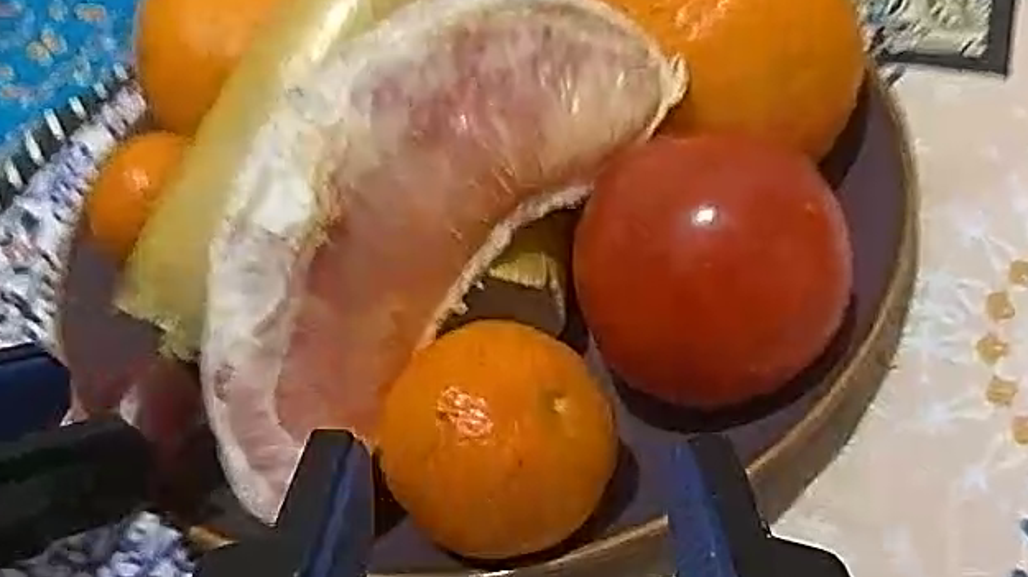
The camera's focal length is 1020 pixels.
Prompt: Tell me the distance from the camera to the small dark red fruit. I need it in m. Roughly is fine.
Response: 0.16

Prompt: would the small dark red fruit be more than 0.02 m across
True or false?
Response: true

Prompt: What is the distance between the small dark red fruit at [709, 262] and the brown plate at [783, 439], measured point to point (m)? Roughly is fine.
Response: 0.03

